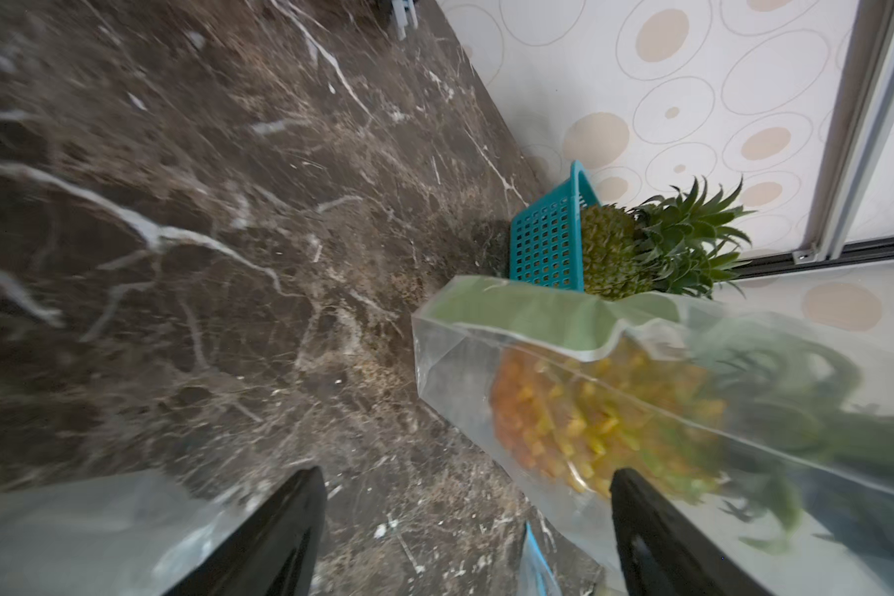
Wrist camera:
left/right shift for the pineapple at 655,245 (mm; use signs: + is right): 212
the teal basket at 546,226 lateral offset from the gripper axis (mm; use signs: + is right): 102
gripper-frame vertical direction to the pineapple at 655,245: down
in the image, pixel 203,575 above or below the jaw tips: below
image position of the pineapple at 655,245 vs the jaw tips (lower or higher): higher
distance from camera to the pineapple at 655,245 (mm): 369
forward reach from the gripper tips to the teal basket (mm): 342
